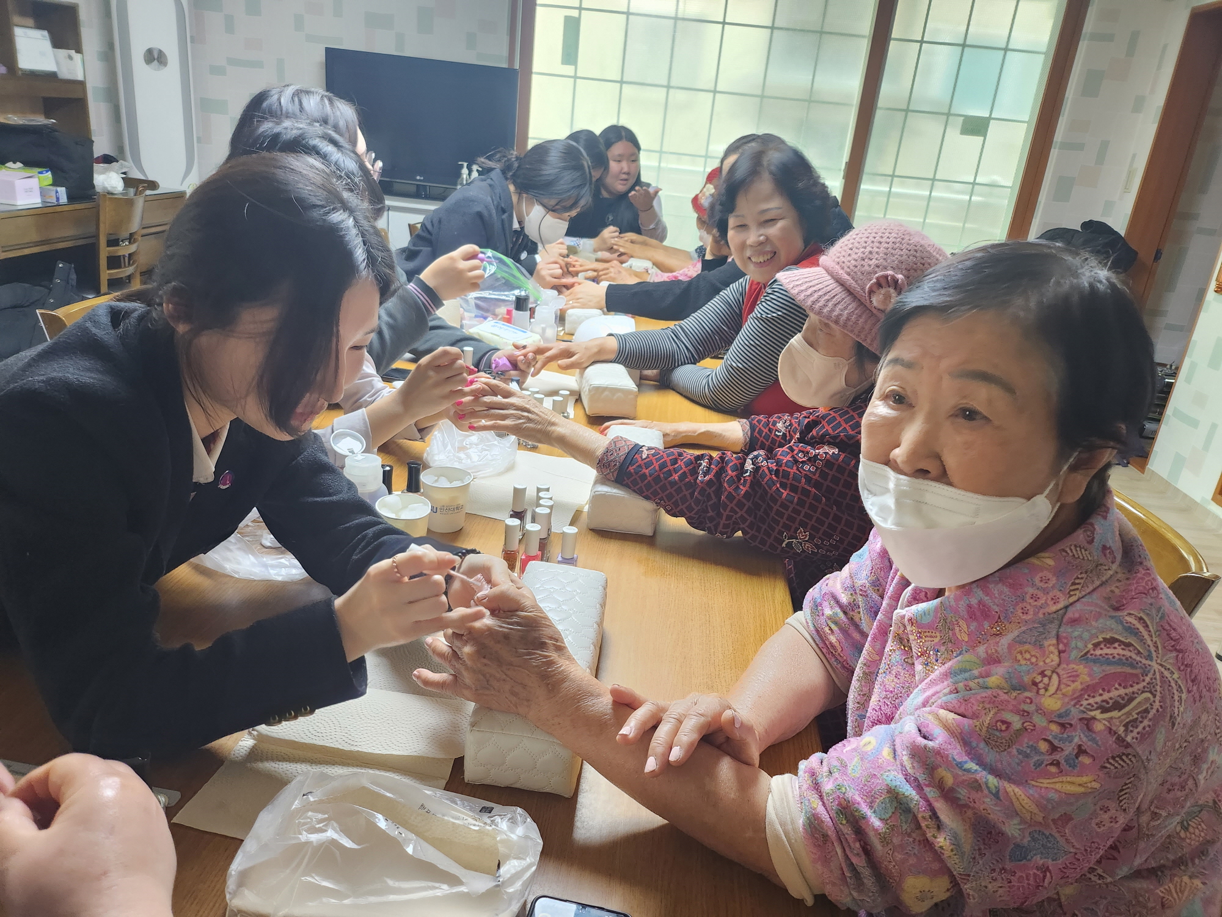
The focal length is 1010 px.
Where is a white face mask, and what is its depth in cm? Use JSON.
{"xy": [948, 524], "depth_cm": 82.1}
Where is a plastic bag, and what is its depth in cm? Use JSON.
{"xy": [253, 554], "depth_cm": 109.4}
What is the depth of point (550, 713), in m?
0.860
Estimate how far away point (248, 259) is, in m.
0.816
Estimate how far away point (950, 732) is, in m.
0.757
